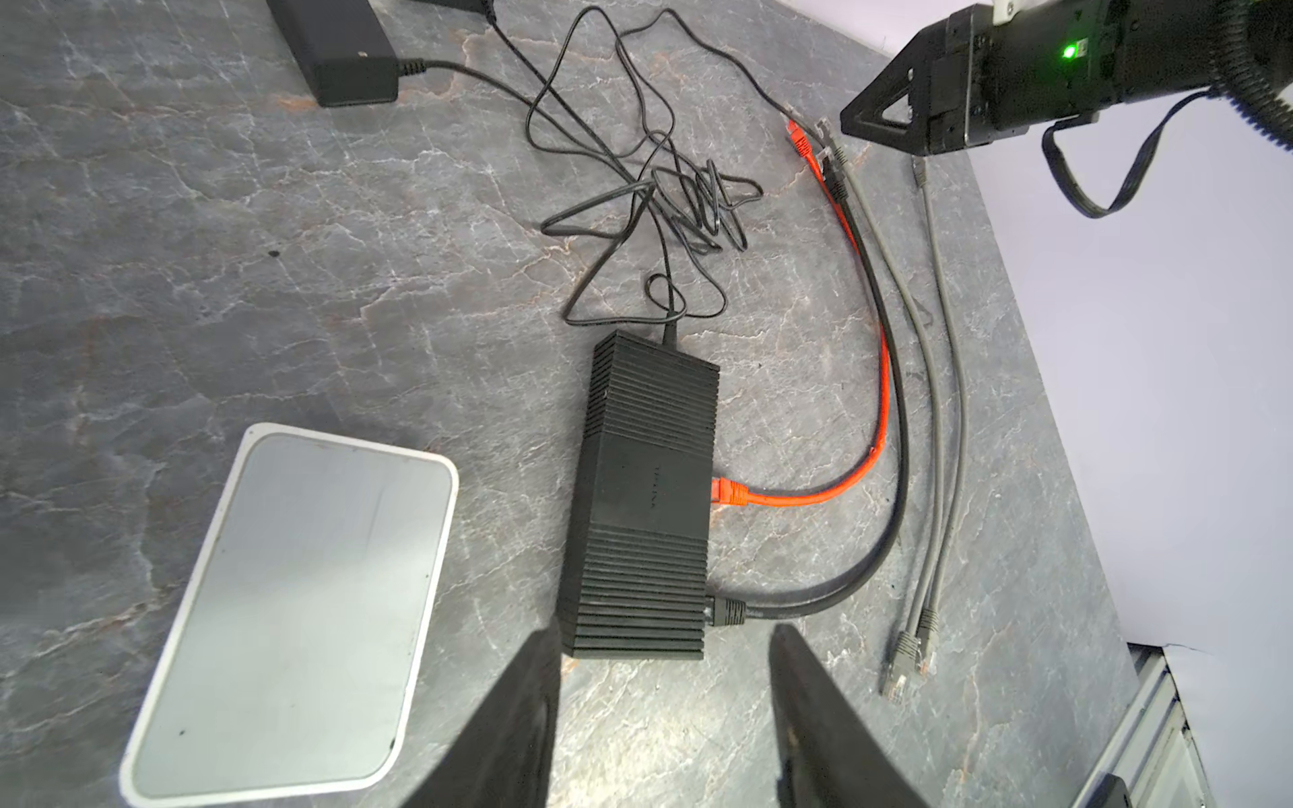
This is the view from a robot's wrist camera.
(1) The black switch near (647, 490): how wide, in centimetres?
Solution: 6.9 cm
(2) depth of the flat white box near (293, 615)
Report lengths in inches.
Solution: 5.9 in
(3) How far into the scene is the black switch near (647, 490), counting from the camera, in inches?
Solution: 8.6 in
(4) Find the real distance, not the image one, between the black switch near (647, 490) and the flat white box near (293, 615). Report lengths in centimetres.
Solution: 13.7 cm
